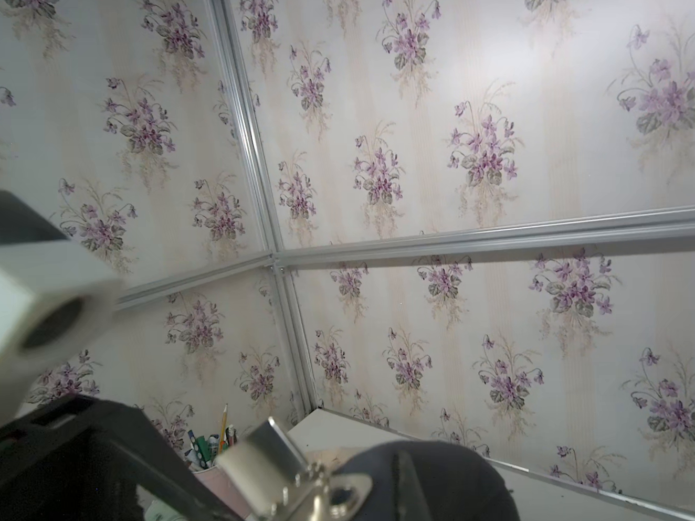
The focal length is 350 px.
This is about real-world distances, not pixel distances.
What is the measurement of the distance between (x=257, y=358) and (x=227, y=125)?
0.510 metres

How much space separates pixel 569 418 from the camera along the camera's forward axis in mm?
537

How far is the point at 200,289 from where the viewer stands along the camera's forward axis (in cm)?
79.3

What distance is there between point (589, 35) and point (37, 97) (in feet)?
2.681

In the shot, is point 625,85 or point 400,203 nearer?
point 625,85

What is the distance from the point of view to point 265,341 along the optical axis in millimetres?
900

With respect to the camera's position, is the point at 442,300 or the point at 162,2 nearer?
the point at 442,300

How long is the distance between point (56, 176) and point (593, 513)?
3.169 feet

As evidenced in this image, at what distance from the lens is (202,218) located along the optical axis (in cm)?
79.9

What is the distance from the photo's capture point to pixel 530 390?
57.3 cm

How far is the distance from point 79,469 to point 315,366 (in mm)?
807

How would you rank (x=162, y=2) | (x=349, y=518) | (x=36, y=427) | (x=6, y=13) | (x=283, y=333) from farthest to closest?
(x=283, y=333), (x=162, y=2), (x=6, y=13), (x=36, y=427), (x=349, y=518)

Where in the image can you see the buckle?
(280, 482)

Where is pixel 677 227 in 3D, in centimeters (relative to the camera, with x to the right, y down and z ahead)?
(38.2, -3.5, 37.1)

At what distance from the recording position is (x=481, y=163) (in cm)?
55.4

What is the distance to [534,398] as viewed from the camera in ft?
1.874

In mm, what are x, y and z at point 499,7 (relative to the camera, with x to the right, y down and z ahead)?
(217, -333, 488)

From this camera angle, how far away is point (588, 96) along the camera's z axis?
442 mm
